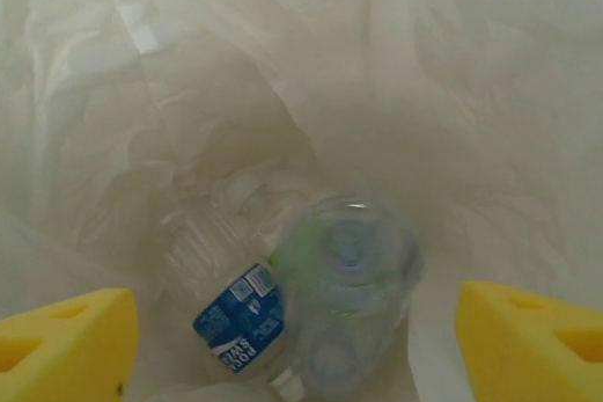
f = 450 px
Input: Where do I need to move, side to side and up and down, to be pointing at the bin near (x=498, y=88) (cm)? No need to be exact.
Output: Right by 8 centimeters, up by 1 centimeter.
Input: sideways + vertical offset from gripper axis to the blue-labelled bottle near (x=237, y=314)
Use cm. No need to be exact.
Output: Shift 4 centimeters to the left and 17 centimeters down.
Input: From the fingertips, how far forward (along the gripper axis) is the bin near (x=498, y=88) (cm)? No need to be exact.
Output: Approximately 10 centimeters.
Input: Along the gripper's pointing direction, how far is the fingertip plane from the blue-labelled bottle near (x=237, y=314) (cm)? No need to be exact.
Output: Approximately 15 centimeters.
